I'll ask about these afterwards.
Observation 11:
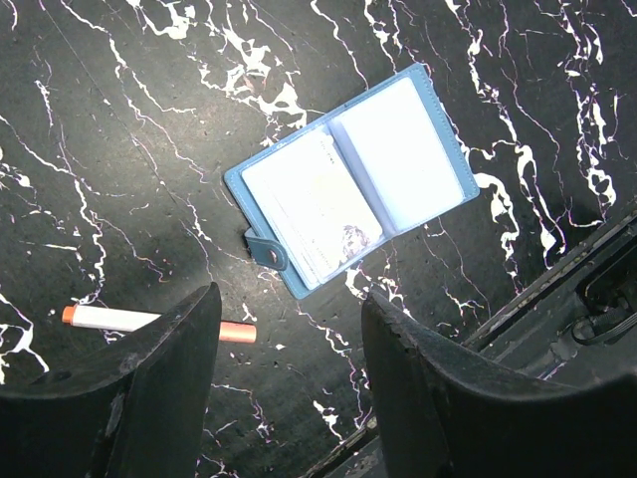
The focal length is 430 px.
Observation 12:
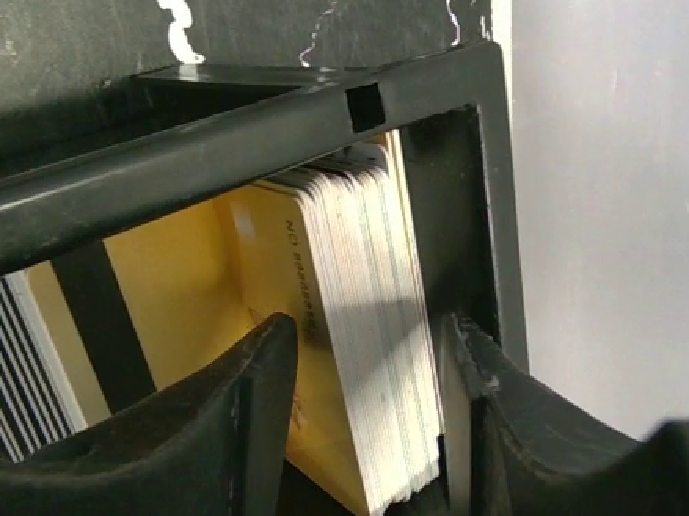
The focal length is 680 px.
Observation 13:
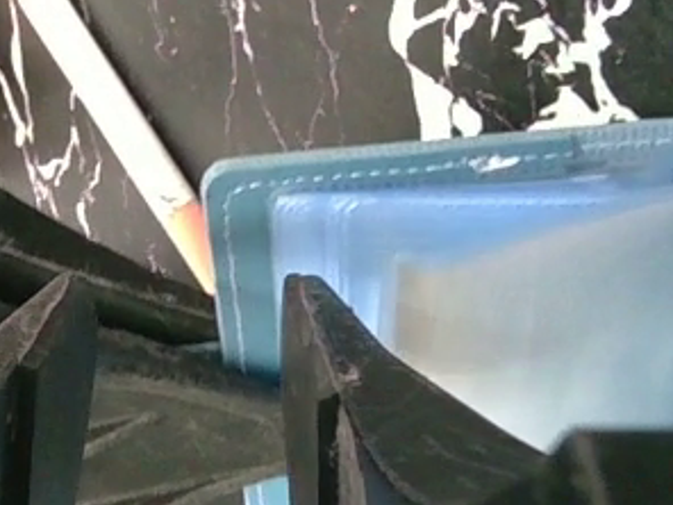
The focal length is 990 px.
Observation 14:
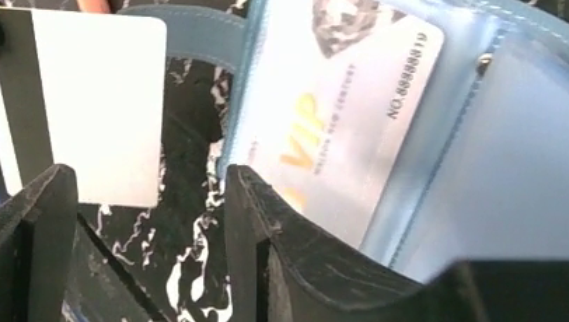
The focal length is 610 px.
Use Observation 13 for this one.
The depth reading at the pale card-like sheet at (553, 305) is 166 mm.
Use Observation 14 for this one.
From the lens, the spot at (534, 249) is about 149 mm away.
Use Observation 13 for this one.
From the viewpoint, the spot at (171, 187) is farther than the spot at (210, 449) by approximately 103 mm.
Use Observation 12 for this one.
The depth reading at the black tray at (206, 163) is 95 mm.
